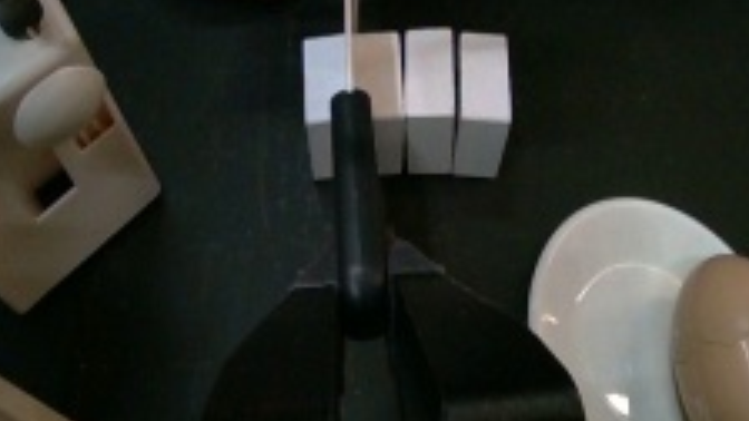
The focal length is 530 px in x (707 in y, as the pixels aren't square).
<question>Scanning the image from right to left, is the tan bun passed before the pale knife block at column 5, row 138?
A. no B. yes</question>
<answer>B</answer>
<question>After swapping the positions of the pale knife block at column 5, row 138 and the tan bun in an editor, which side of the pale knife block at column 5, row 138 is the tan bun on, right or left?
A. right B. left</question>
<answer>B</answer>
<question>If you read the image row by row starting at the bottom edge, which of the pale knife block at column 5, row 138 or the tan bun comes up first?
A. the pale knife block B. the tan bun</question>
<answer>B</answer>
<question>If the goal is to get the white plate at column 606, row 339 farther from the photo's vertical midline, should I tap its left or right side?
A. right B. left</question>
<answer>B</answer>
